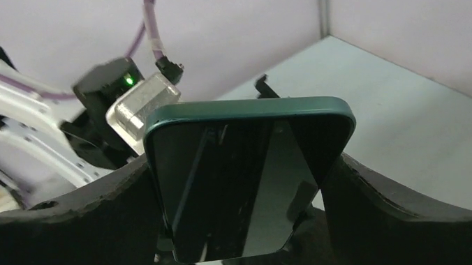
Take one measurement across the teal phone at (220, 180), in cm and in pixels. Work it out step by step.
True size ≈ 6.7 cm
Opposite edges: (156, 184), (326, 175)
Size in the image = √((326 − 156)² + (184 − 175)²) = 170 px
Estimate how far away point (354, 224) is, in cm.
9.8
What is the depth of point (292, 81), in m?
0.888
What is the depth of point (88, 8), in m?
0.659
